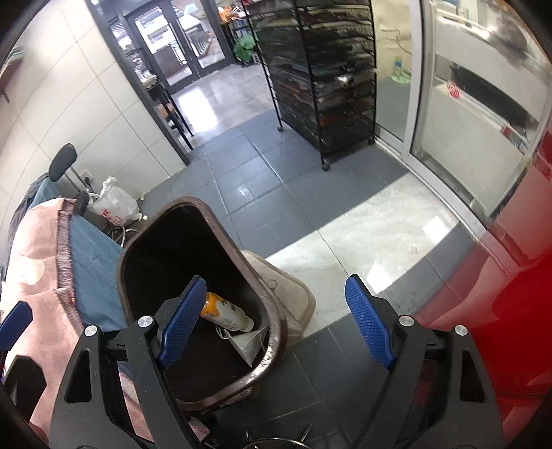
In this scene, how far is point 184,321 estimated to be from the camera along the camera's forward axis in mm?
80

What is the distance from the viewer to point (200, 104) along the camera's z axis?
7.688 feet

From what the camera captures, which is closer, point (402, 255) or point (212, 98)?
point (402, 255)

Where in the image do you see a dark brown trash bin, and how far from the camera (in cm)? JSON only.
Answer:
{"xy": [273, 332], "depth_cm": 19.2}

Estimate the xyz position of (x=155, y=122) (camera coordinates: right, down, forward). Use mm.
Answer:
(-717, -596, 997)

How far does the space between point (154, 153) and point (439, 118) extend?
1.534 metres

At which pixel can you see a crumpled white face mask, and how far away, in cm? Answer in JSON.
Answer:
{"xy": [248, 344], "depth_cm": 41.0}

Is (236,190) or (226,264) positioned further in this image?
(236,190)

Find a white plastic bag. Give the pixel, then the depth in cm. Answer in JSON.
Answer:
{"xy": [116, 204], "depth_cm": 101.9}

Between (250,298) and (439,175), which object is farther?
(439,175)

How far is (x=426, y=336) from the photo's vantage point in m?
0.059

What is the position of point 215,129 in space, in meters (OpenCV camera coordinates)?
(-0.578, -0.882, 1.780)

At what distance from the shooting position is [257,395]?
0.556m

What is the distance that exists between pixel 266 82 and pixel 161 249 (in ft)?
8.343

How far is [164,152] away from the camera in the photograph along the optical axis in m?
1.167

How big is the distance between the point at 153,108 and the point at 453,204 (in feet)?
5.230

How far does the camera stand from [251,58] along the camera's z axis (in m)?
1.479

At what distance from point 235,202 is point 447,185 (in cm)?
99.6

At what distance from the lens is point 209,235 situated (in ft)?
1.295

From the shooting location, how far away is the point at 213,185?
1134 millimetres

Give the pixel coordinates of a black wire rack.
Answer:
(331, 69)

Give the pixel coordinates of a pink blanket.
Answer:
(31, 276)
